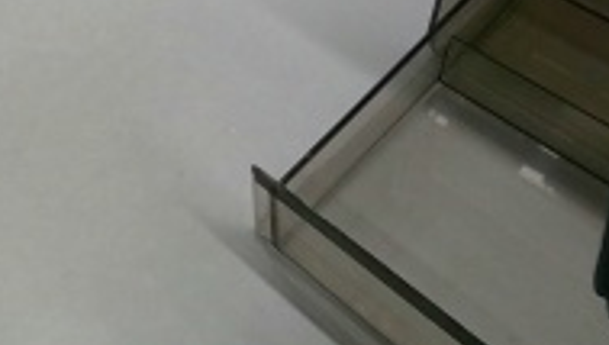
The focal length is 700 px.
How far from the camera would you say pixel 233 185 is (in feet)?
0.578

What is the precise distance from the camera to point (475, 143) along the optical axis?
0.613ft

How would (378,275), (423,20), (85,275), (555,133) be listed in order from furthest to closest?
(423,20)
(555,133)
(85,275)
(378,275)

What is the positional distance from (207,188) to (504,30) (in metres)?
0.085

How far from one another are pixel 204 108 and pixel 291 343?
6.7 centimetres

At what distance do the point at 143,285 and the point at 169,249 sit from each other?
1.0cm

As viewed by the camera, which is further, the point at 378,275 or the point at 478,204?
the point at 478,204

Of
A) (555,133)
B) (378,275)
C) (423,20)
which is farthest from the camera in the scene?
(423,20)

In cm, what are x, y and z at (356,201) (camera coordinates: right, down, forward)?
(1.2, 0.7, 17.6)

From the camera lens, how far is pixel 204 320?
0.518 ft

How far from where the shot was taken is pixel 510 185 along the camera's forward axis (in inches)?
7.13

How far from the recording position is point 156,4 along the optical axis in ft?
0.682

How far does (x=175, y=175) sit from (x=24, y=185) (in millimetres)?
39

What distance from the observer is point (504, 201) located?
0.586 ft

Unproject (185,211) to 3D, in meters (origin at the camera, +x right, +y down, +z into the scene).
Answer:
(-0.030, 0.009, 0.172)

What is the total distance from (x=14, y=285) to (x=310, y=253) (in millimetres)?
70

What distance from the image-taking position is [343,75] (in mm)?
197

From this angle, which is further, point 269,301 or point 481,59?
point 481,59

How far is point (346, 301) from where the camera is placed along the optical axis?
0.520 ft

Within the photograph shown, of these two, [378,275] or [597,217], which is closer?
[378,275]

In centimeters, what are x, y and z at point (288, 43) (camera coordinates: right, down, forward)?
(-0.5, -3.7, 20.2)

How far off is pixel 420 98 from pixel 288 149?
0.125 ft

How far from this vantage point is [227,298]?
161 millimetres
